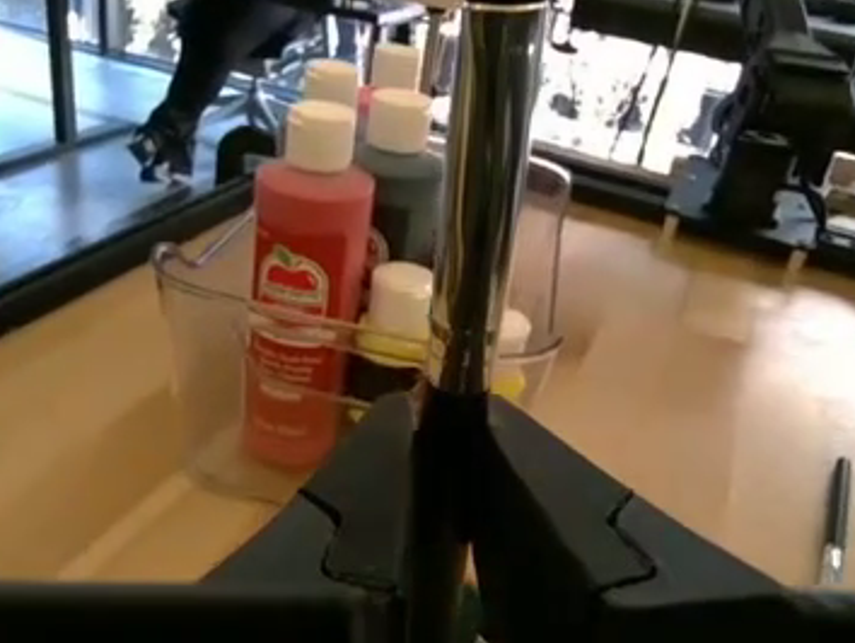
Estimate the distance between the camera and the bottle at pixel x=394, y=155. Measure in cm. Just the number.
34.6

Depth of the white cap at pixel x=320, y=126 from the viewer? Measure in cm. Just the number.
30.4

How wide does the white cap at pixel x=320, y=126 measure? Measure in cm. Just the number.
2.6

Guess how far the paintbrush at pixel x=481, y=177 is from the lens. Measure in cm. Just the number.
8.2

How far off is the paintbrush at pixel x=481, y=177 from the white cap at pixel x=320, y=126? Measure in cm. Just the number.
23.0

